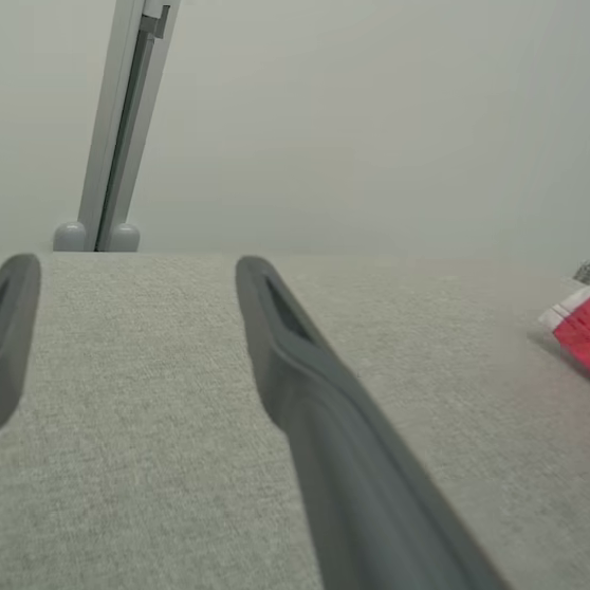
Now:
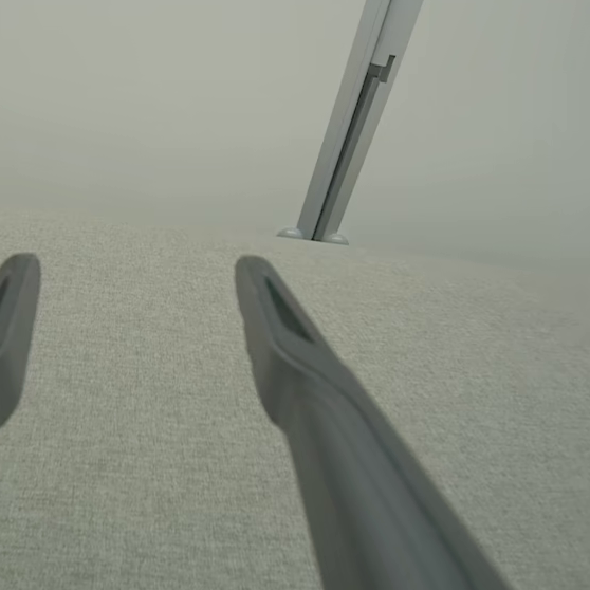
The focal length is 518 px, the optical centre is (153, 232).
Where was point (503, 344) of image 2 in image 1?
hidden
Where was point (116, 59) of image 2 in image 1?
out of view
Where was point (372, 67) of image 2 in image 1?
[145, 19]
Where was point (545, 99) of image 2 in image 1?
[329, 63]
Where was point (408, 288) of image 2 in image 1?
[192, 325]
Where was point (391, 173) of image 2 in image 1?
[179, 152]
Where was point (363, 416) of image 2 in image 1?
on the gripper
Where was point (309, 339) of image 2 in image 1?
on the gripper
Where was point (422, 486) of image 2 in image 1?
on the gripper
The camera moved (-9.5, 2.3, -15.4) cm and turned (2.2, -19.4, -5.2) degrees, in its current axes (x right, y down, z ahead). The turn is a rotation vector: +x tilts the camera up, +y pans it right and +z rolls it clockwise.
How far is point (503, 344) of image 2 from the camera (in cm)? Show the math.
Match in image 1: hidden, so can't triangulate
Depth by eye: about 35.0 cm
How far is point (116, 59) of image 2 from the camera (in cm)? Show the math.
Match in image 1: out of view, so can't triangulate
Depth by eye: about 68.4 cm
